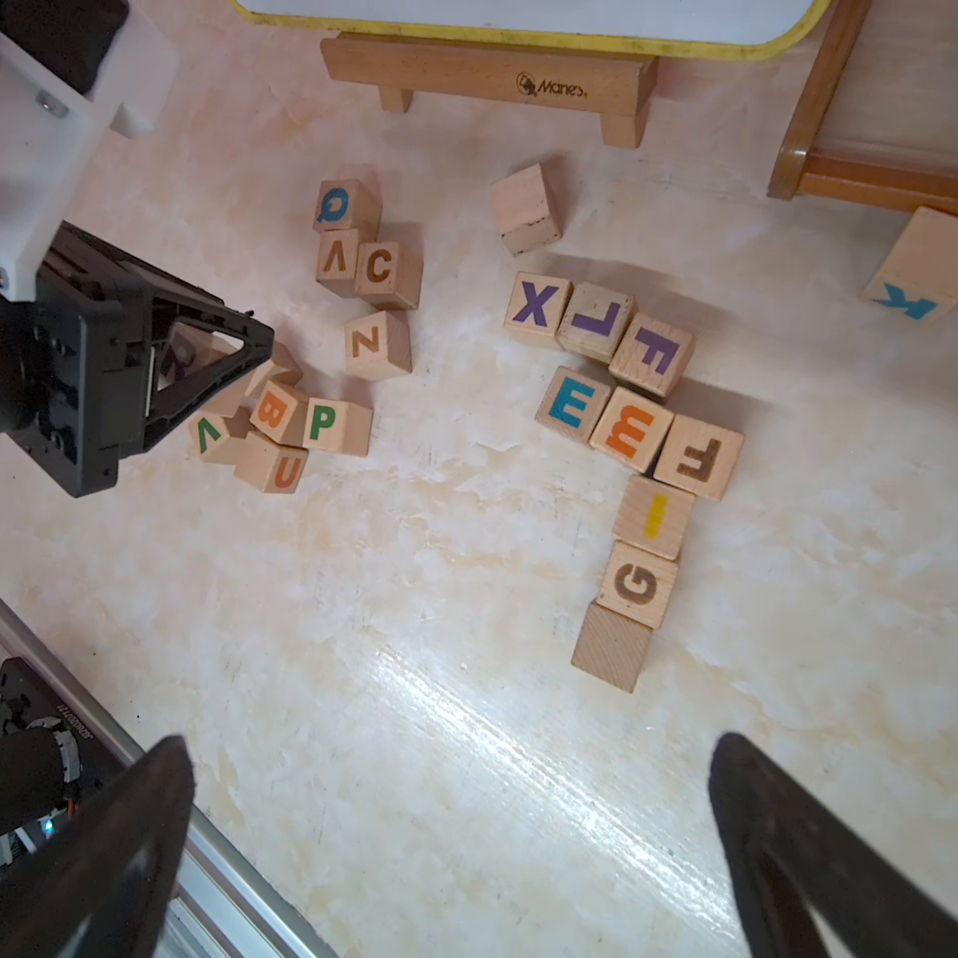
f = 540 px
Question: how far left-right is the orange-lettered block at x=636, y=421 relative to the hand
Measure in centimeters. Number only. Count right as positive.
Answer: 8.9

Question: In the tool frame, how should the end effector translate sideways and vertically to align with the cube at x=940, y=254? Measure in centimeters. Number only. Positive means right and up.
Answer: 19.8, 6.3

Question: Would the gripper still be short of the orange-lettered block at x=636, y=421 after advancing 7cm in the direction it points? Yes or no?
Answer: yes

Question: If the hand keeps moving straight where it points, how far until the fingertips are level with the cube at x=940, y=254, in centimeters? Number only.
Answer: 16.7

